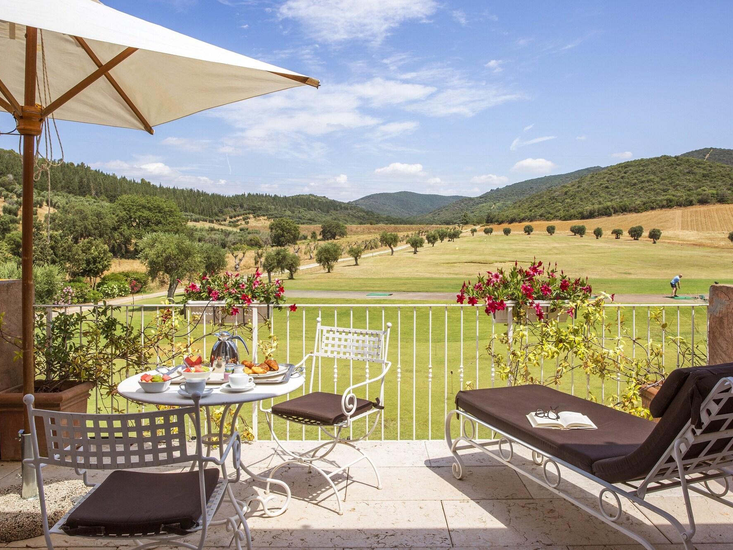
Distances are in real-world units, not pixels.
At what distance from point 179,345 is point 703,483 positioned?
10.9ft

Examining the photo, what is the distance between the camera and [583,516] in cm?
249

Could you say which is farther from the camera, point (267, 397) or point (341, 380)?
point (341, 380)

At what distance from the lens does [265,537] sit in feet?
7.61

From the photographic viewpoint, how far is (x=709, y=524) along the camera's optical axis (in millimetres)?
2361

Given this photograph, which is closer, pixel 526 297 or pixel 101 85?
pixel 101 85

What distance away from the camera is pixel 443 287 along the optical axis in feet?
127

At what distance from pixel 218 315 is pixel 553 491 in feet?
8.43

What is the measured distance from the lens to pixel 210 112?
12.7 ft

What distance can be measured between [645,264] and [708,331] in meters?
56.3

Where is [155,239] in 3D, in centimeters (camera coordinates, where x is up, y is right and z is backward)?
(289, -1734, -4392)

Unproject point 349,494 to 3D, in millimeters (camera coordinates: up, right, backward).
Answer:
(-1146, -87, -2762)

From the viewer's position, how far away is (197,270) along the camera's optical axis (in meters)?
42.4

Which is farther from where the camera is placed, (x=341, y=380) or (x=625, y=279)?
(x=625, y=279)

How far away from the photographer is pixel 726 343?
10.9 feet

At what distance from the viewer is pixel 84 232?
158ft

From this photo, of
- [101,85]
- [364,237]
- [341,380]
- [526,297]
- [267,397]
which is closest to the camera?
[267,397]

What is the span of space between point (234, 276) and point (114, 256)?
2054 inches

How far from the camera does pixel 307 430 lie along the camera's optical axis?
6.64 metres

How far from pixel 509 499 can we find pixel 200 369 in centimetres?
167

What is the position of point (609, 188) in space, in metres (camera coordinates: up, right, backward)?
(11.31, 31.78, -67.83)

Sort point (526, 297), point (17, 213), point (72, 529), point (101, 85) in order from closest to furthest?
point (72, 529) < point (101, 85) < point (526, 297) < point (17, 213)

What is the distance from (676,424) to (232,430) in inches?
82.1
